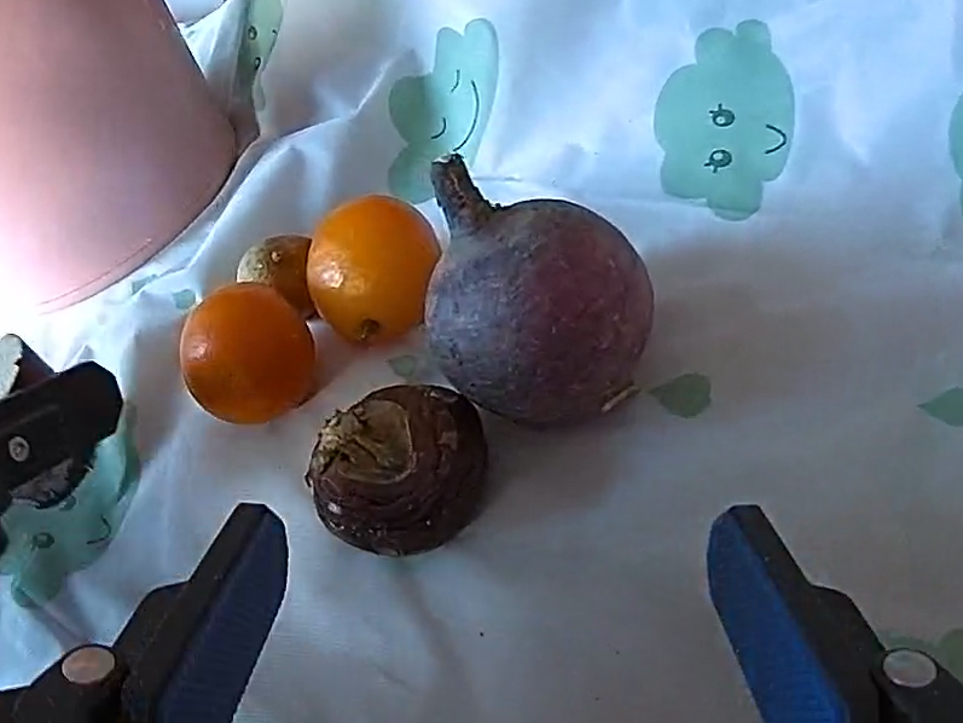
Question: Depth estimate for the large purple fruit at [539, 312], please.
Answer: Around 14.1 cm.

Question: What's the depth of the dark brown husked fruit at [396, 466] in this frame?
Answer: Around 14.4 cm.

Question: Tell me if the dark brown husked fruit at [396, 466] would slide into a 2 cm opening without touching the sides. Return a boolean.
Answer: False

